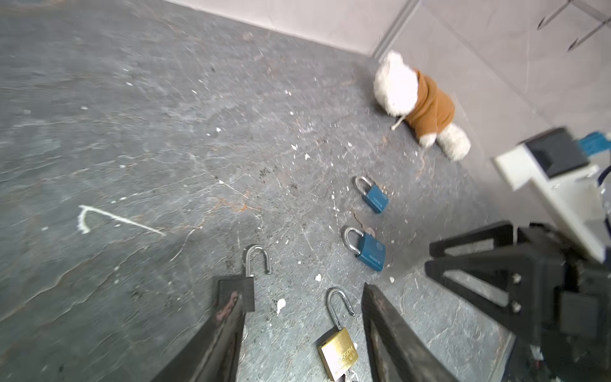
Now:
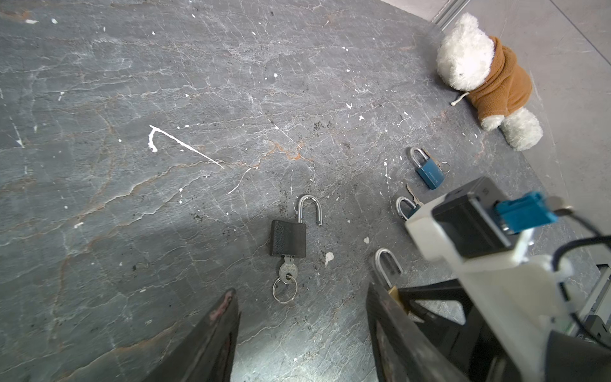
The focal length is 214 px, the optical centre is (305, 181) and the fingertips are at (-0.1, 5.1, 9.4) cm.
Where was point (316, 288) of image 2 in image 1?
[269, 340]
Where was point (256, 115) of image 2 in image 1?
[198, 173]
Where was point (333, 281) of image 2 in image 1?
[286, 329]
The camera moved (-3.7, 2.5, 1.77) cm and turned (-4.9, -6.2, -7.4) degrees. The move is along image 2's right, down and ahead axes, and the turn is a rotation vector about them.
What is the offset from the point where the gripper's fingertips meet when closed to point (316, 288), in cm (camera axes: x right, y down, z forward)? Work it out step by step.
Same point in image 1: (269, 340)
Lens distortion: small
Without the rotation = (269, 340) rotated by (4.9, 6.2, 7.4) degrees = (276, 307)
Disparity in x = 276 − 316 = -40 px
Pixels from centre = 276 − 305 = -29 px
Depth = (focal length × move right − pixels from centre × move ahead) ÷ disparity = (214 × (-3.7) − (-29) × 1.77) ÷ (-40) = (-791.8 − (-51.33)) ÷ (-40) = -740.47 ÷ (-40) = 18.5 cm
Right of the camera ≈ 1.0 cm
Down from the camera ≈ 8.7 cm
Offset = (right, down, depth) − fingertips = (1.0, 8.7, 18.5) − (-0.1, 5.1, 9.4) = (1.1, 3.6, 9.1) cm
Would closing now pinch that exact spot? no
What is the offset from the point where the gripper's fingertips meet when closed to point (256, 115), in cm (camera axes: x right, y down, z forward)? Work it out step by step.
Same point in image 1: (198, 173)
Lens distortion: small, but non-square pixels can throw off triangulation
Estimated depth ≈ 23.8 cm
Right of the camera ≈ -5.5 cm
Down from the camera ≈ -6.9 cm
Offset = (right, down, depth) − fingertips = (-5.5, -6.9, 23.8) − (-0.1, 5.1, 9.4) = (-5.4, -12.0, 14.4) cm
Would closing now pinch that exact spot? no
